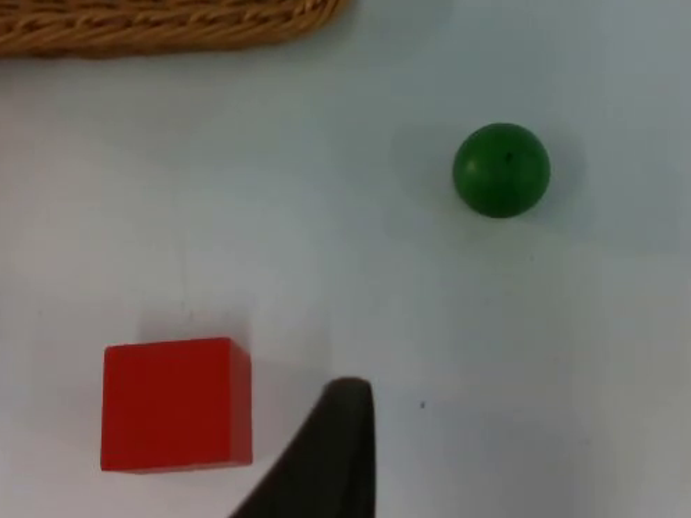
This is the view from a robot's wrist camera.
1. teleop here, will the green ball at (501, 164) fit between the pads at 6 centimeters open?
yes
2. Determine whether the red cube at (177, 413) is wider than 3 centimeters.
yes
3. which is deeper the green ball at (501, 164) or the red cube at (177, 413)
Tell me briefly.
The green ball is further away.
